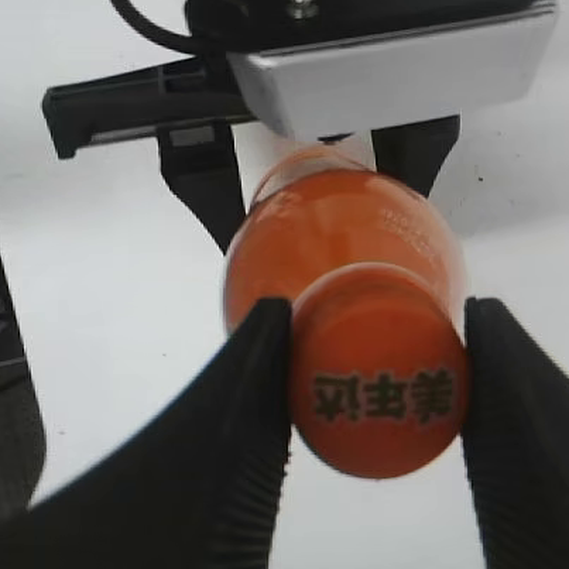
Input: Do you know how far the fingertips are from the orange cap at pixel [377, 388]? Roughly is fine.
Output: 10 mm
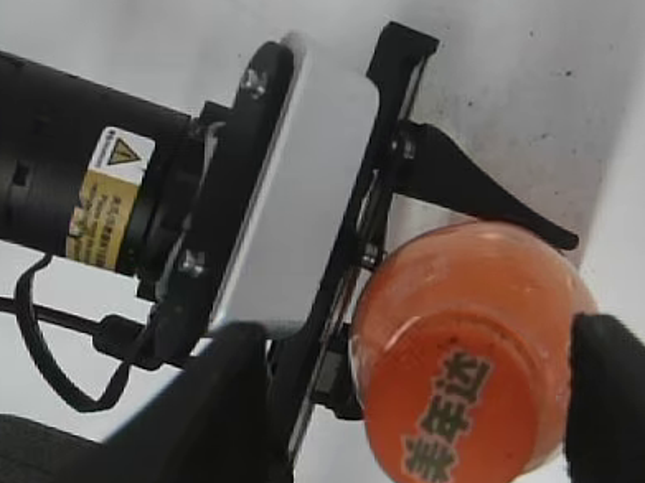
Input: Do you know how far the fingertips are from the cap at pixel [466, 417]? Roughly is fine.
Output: 38 mm
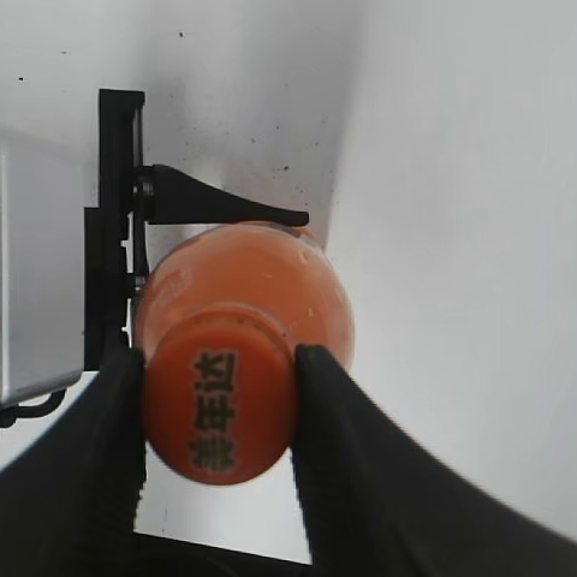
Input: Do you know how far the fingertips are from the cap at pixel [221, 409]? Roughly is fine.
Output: 5 mm
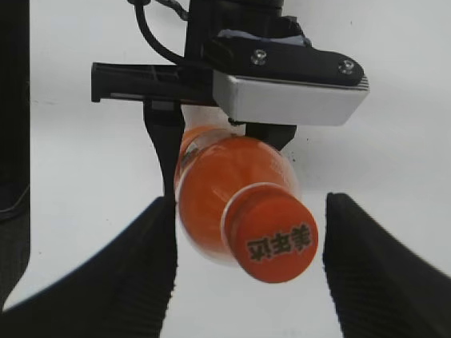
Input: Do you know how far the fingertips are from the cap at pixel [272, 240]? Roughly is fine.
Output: 38 mm
